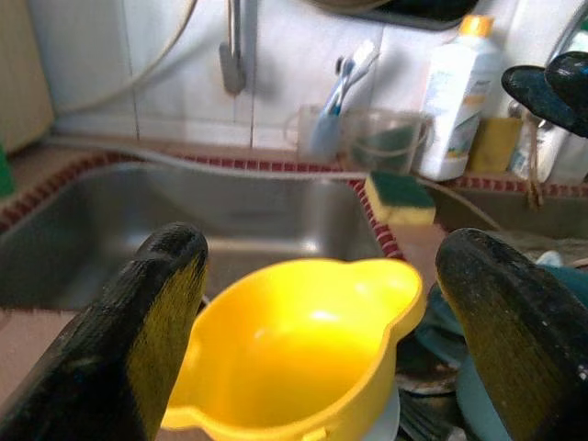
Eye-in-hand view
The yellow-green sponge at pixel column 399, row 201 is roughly seven centimetres across.
